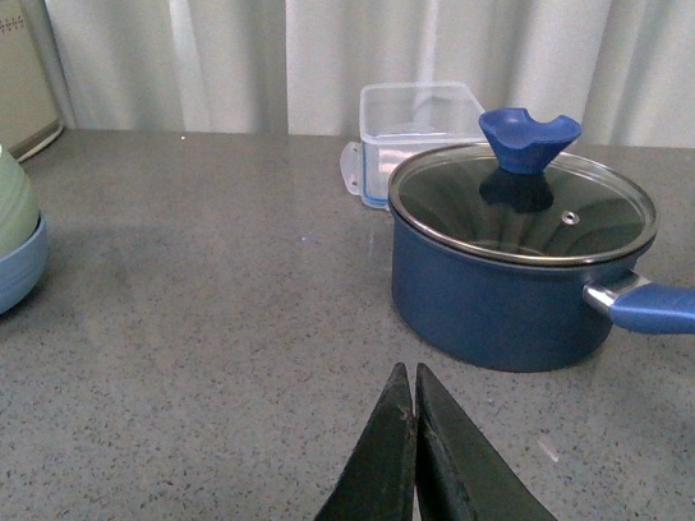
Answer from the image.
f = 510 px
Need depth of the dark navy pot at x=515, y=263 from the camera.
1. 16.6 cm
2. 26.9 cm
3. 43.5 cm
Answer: 2.
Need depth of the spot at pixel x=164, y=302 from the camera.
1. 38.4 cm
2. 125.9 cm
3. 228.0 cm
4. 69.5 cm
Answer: 1.
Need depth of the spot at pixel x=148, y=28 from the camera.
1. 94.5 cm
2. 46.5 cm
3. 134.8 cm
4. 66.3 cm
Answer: 4.
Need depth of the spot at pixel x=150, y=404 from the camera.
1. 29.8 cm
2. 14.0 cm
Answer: 1.
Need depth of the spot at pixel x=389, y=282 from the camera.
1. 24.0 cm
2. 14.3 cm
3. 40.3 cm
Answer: 3.
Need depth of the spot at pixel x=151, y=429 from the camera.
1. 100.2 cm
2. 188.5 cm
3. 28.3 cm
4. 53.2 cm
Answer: 3.
